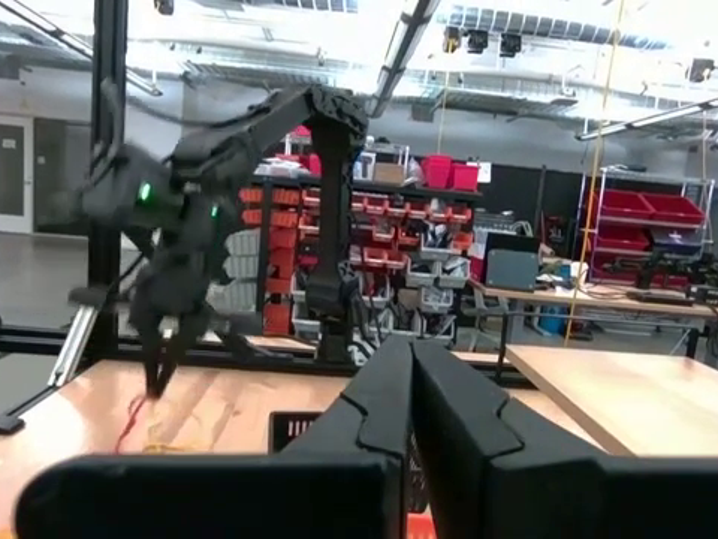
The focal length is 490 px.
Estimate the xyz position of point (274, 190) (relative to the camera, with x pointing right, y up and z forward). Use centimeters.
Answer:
(-45.9, 42.8, 263.1)

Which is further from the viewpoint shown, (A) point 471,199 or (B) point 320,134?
(A) point 471,199

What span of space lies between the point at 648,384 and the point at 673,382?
0.03 meters

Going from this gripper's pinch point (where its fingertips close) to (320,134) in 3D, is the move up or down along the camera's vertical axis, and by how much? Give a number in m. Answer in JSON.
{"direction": "up", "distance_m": 0.218}

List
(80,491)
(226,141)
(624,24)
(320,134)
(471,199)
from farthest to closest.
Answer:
1. (624,24)
2. (471,199)
3. (320,134)
4. (226,141)
5. (80,491)

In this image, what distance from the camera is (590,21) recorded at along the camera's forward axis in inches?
135.41

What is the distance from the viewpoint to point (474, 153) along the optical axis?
4.29 meters

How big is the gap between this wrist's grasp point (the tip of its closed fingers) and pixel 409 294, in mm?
2291

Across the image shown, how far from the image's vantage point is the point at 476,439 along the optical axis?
62mm

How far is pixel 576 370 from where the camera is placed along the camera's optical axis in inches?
15.97

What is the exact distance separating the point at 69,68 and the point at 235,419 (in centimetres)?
451.7

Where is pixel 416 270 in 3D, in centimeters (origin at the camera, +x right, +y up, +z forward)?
(28.4, -0.4, 237.7)

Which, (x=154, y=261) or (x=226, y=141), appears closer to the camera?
(x=154, y=261)

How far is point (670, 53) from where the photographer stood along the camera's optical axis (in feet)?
11.72

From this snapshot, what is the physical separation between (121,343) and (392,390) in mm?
803

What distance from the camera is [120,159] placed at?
1.384 feet

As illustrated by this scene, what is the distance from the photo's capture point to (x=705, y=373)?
0.43m

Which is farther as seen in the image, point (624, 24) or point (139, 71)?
point (139, 71)

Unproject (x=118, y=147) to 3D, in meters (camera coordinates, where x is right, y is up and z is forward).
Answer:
(-0.213, 0.108, 0.427)

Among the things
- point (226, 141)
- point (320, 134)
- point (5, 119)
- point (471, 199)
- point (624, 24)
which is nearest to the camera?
point (226, 141)

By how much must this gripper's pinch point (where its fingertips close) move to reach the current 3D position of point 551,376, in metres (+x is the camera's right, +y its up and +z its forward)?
(0.145, -0.068, 0.280)

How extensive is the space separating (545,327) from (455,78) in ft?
7.25

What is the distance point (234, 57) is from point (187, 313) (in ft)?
14.13

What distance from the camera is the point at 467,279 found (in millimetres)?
2339

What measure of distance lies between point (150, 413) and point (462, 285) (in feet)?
6.38

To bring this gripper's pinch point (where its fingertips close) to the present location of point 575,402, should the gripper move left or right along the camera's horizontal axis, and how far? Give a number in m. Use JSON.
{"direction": "right", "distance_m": 0.143}

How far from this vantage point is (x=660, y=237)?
3663 mm
